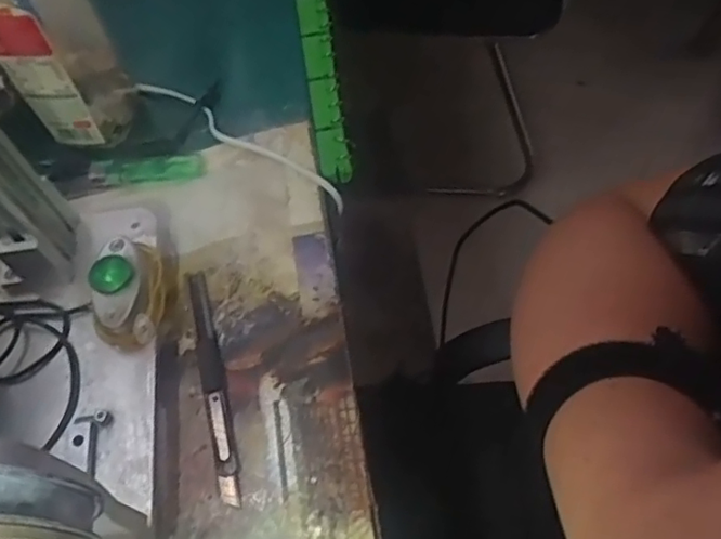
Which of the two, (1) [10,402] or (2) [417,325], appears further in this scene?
(2) [417,325]

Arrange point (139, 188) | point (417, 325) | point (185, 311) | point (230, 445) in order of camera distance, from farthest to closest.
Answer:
1. point (417, 325)
2. point (139, 188)
3. point (185, 311)
4. point (230, 445)

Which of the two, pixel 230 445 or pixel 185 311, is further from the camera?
pixel 185 311

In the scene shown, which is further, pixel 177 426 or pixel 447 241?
pixel 447 241

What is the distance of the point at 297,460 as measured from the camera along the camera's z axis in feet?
1.131

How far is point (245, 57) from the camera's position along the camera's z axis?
484mm

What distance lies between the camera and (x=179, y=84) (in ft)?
1.577

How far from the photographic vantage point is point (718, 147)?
4.212ft

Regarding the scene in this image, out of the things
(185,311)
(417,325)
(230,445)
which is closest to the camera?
(230,445)

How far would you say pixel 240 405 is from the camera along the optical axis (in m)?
0.364

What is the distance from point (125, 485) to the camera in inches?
12.77

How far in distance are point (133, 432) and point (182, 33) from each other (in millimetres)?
315

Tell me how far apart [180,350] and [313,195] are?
0.417 ft

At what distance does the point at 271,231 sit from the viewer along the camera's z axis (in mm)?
407

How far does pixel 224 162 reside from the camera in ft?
1.433

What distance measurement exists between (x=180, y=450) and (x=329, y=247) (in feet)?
0.481

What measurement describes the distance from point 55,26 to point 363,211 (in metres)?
0.858

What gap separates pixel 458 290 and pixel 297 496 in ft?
3.347

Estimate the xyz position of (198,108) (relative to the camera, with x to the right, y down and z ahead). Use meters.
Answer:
(-0.115, -0.114, 0.464)

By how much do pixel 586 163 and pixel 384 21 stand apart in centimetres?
52.7

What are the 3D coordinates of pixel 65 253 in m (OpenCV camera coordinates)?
(-0.178, -0.009, 0.391)

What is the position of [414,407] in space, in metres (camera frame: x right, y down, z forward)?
(0.042, 0.109, 0.515)

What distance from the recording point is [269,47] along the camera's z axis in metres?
0.484
